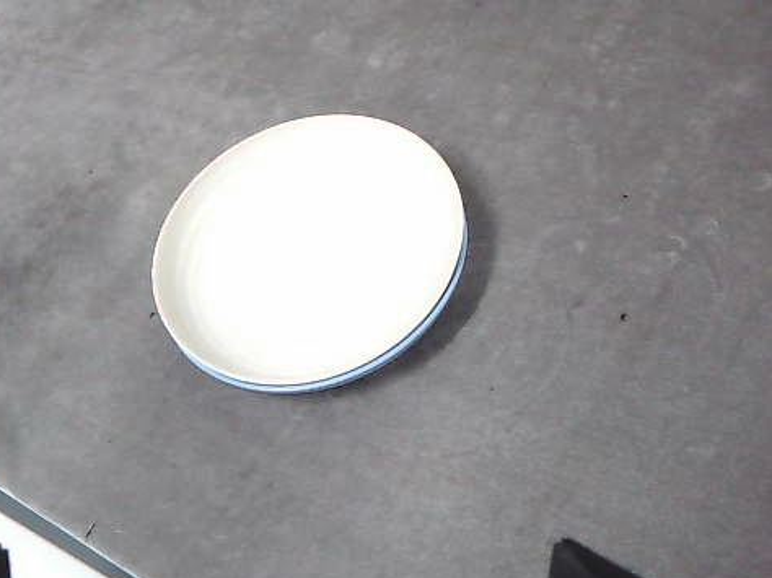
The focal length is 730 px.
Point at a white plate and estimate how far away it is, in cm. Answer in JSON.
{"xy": [308, 253], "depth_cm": 48.5}
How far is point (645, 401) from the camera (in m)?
0.377
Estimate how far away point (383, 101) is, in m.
0.551
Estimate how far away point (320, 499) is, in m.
0.405
